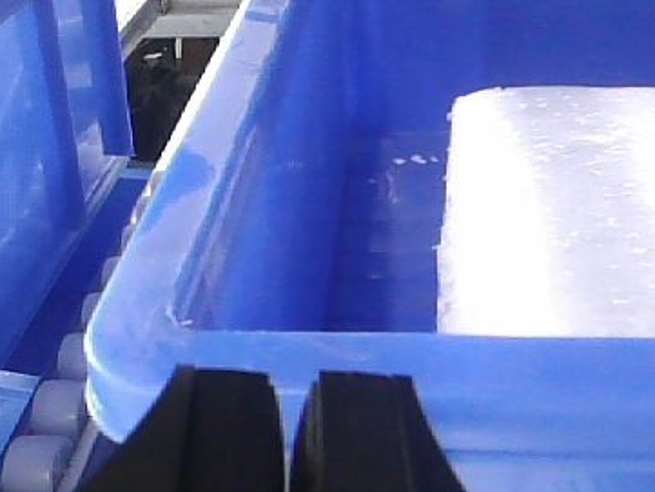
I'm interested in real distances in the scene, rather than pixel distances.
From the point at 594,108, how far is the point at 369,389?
388mm

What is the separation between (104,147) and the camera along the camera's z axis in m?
0.554

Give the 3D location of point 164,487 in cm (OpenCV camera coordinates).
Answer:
(-1.5, 2.3, 8.3)

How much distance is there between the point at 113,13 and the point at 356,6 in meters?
0.155

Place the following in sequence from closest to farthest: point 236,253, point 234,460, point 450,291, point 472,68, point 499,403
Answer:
point 234,460
point 499,403
point 236,253
point 450,291
point 472,68

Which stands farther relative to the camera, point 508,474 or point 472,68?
point 472,68

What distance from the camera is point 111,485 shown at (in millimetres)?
83

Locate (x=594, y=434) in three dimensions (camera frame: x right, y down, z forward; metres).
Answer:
(0.041, 0.029, 0.141)

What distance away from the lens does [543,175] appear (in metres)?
0.411

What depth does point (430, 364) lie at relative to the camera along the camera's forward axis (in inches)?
5.36

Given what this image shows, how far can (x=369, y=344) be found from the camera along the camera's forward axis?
140 mm

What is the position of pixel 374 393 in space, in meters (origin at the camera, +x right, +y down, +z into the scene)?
(0.006, 0.017, 0.106)

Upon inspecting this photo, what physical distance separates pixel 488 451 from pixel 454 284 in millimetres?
225

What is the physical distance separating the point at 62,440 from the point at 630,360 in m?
0.301

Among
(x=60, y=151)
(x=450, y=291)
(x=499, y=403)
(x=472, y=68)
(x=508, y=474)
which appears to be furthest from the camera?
(x=472, y=68)

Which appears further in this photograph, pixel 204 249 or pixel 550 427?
pixel 204 249

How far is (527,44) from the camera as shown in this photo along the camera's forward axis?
1.891 ft

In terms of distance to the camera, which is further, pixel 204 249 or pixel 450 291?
pixel 450 291

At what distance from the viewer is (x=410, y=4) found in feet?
1.880

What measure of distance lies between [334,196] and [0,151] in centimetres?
18.0

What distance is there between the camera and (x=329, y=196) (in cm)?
46.9

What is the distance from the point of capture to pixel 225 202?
0.209 m

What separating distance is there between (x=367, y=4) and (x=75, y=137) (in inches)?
8.18
